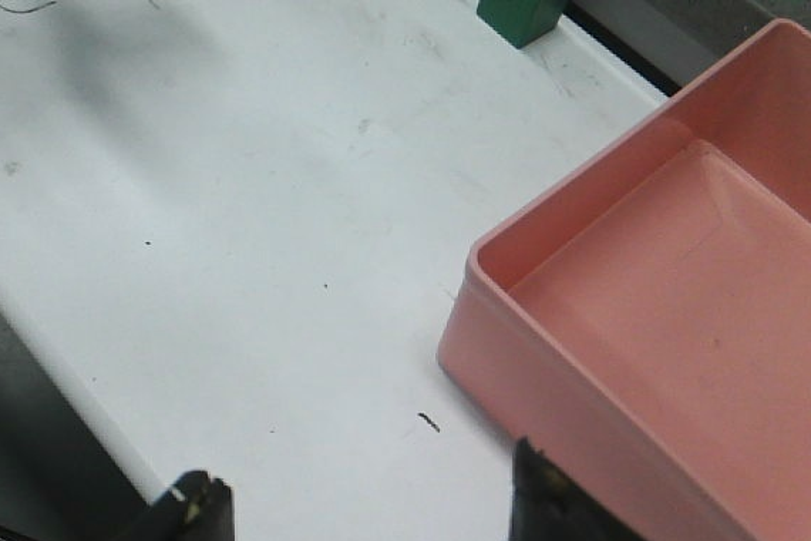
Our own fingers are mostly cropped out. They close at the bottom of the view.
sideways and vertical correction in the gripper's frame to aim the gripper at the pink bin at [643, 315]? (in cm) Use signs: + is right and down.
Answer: 17.6, 7.8
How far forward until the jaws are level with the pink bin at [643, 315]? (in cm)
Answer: 31.9
